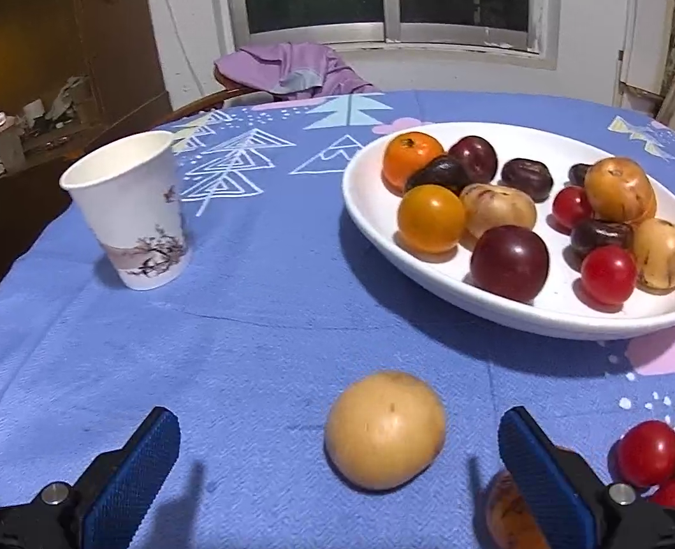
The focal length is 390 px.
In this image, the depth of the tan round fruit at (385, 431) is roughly 5 inches.
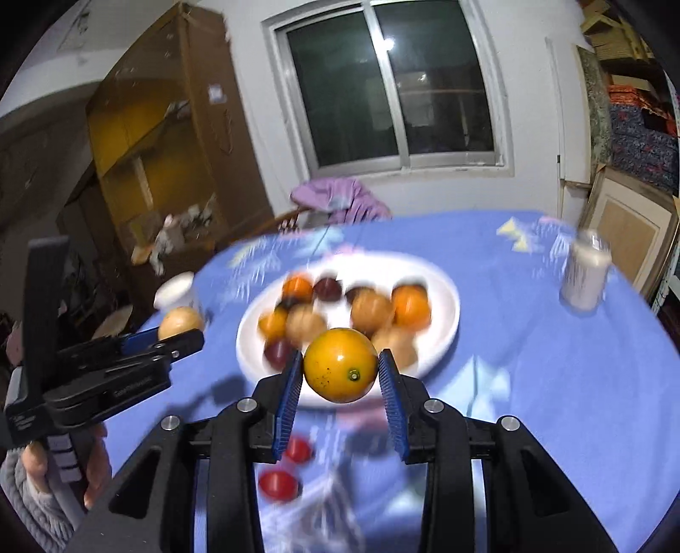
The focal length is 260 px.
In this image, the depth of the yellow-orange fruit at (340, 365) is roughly 4 inches.
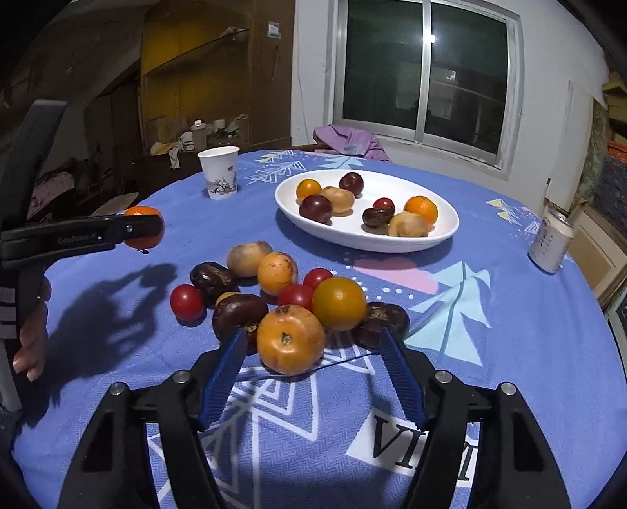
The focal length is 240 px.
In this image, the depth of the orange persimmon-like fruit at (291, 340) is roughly 5 inches.
